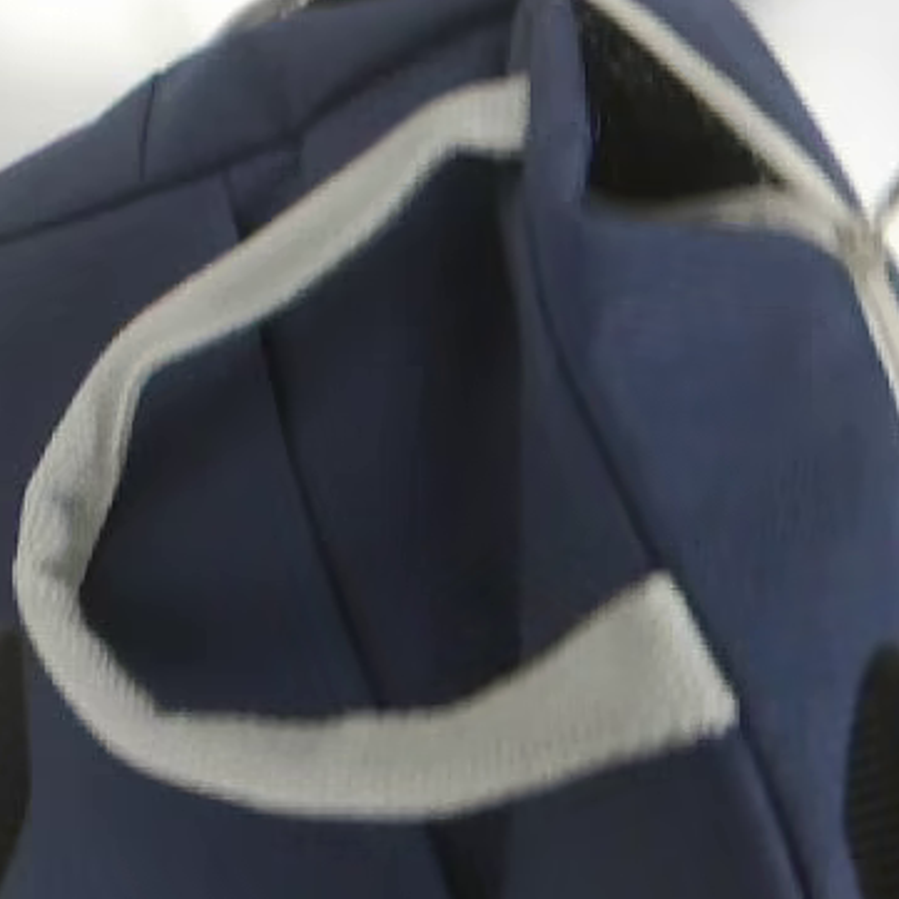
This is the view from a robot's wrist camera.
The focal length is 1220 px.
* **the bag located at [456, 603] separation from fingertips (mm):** 91
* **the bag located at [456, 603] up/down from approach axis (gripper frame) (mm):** 26 down
